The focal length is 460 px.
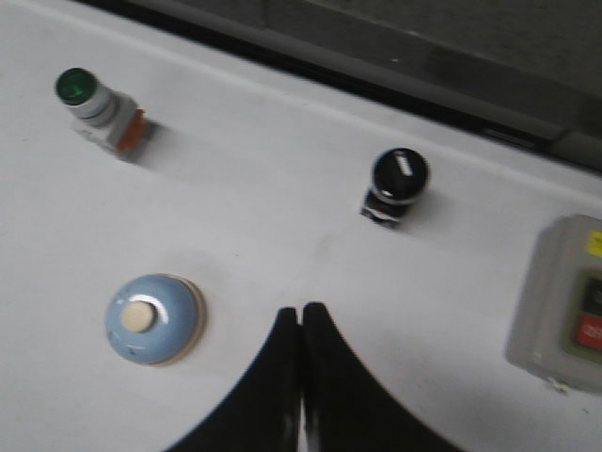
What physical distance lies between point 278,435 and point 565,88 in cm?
27.5

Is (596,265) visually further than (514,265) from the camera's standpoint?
No

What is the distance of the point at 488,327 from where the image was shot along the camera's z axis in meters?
0.323

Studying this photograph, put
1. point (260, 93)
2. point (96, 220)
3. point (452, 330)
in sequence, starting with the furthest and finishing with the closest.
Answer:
point (260, 93), point (96, 220), point (452, 330)

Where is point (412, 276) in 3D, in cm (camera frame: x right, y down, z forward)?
(8.2, 4.4, 33.3)

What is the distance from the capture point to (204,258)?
0.340 meters

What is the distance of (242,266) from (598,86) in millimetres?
249

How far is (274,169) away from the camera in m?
0.356

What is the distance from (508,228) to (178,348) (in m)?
0.247

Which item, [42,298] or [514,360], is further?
[42,298]

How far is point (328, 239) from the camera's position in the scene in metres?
0.341

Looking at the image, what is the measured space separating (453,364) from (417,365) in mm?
25

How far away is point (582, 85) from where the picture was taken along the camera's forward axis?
26.4cm

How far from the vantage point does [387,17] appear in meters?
0.276

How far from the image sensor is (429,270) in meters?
0.334

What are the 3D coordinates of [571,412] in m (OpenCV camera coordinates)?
(0.180, 0.130, 0.307)

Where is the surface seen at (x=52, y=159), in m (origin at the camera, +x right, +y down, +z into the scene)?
(-0.190, -0.043, 0.362)

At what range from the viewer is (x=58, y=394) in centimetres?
31.7

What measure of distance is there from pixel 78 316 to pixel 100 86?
0.527 ft

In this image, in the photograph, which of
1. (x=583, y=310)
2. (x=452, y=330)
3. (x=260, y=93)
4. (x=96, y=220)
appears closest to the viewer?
(x=583, y=310)

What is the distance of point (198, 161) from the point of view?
35.9 cm

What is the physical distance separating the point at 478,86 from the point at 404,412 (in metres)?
0.269

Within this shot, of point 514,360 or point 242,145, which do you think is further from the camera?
point 242,145
